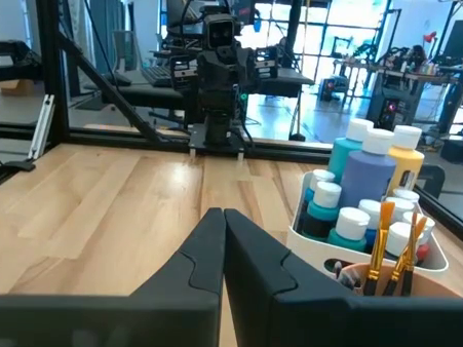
**Along the gripper's forward direction, how far do the fingertips have left to the brush seen at <386, 205>?**
3.0 in.

**Estimate how far the brush seen at <386, 205> sits to the left or right of the gripper tips.**
Right 3.9 in.

